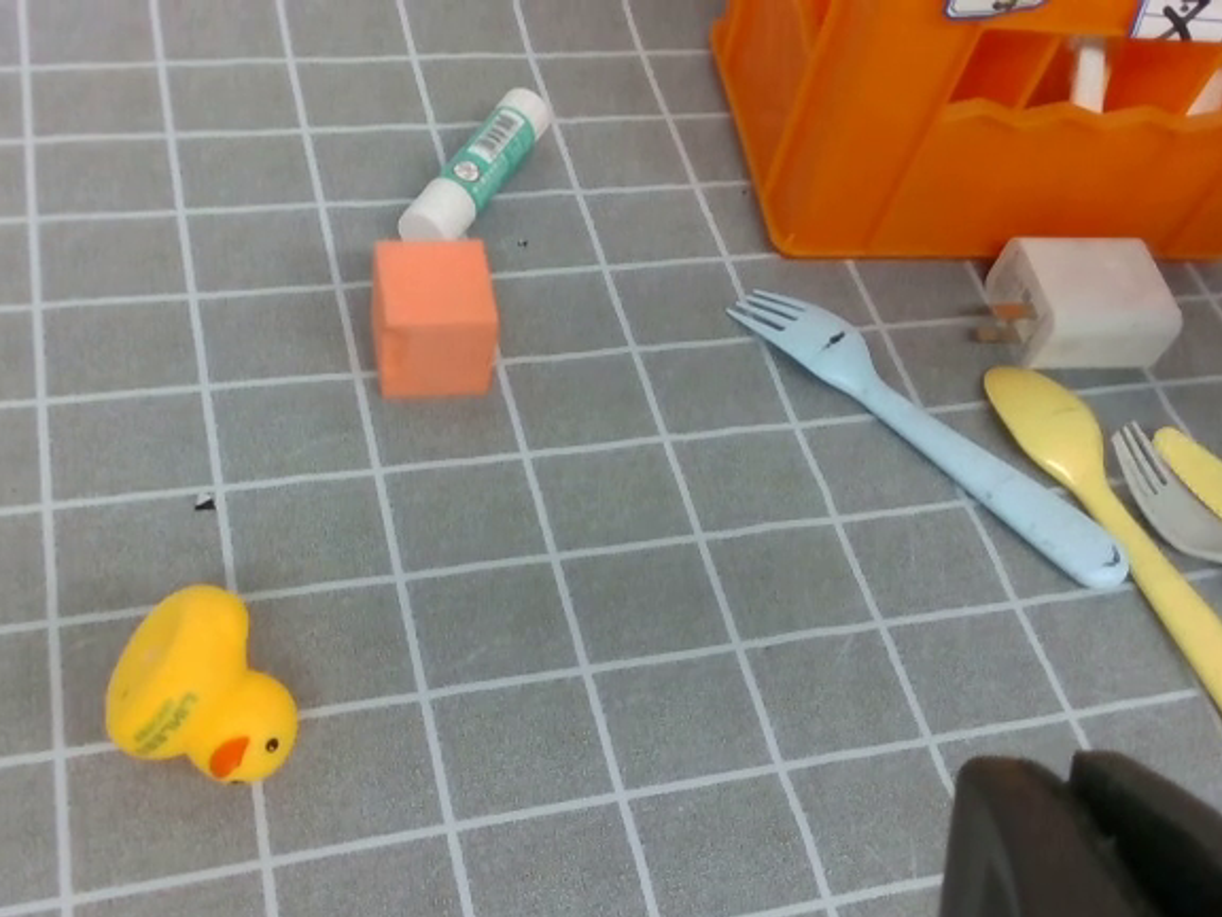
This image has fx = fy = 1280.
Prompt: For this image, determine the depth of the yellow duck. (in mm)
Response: 320 millimeters

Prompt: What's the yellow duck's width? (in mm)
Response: 47 millimeters

